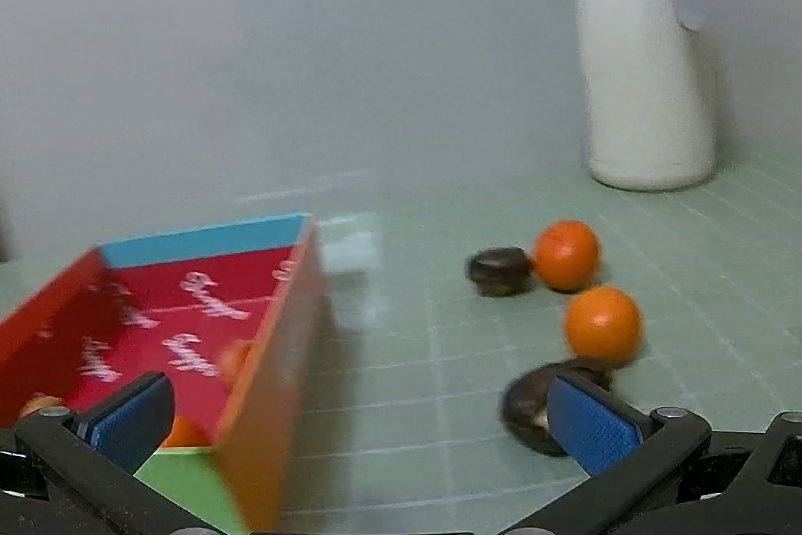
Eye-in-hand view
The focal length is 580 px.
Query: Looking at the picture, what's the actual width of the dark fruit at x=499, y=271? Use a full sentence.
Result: The dark fruit at x=499, y=271 has a width of 4.0 cm.
